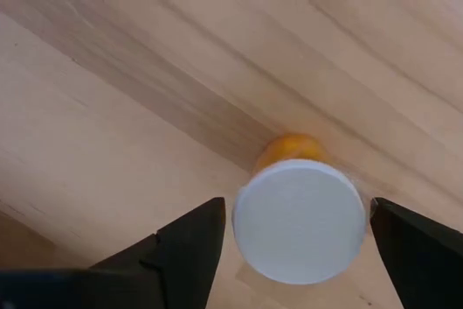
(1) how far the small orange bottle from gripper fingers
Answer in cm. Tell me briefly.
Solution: The gap between the jaw tips and the small orange bottle is about 1.4 cm.
